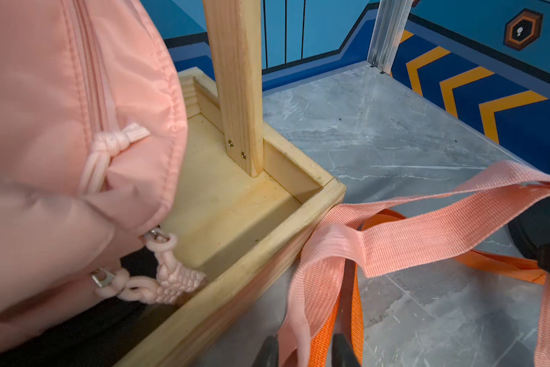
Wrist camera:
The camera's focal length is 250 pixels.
lateral and vertical fingertip move to the pink bag at pixel <75, 120>: left by 5.0 inches, up by 2.7 inches
the pink strap at pixel <435, 236> lateral displacement from the fingertips: right by 3.8 inches
the pink strap at pixel <435, 236> approach depth from the jaw tips: 3.7 inches
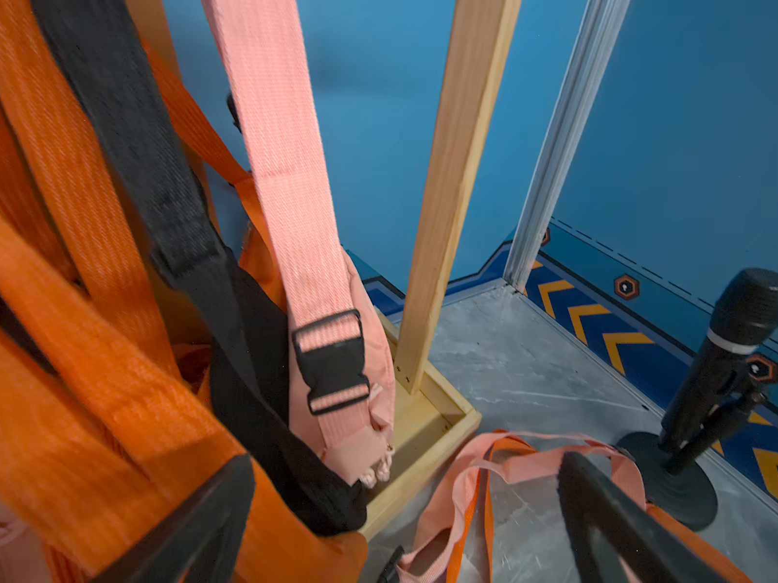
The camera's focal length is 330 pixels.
lateral and vertical fingertip move to the orange strap at pixel <47, 118>: left by 5.5 inches, up by 3.4 inches
the pink strap at pixel <452, 496> lateral displacement from the fingertips: right by 1.8 inches
the orange strap at pixel <47, 118> approach depth from the jaw tips: 3.1 inches
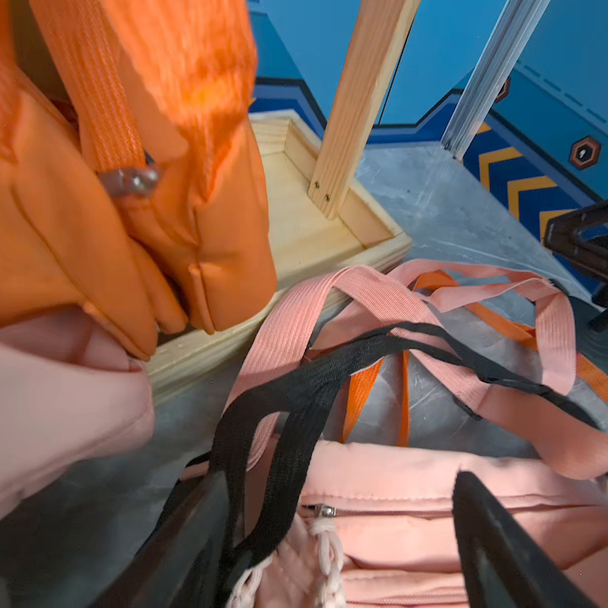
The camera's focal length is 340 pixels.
lateral and vertical fingertip move to the orange bag at pixel <155, 62>: left by 1.4 inches, up by 3.8 inches
the orange bag at pixel <155, 62> approach depth from the jaw tips: 0.5 inches
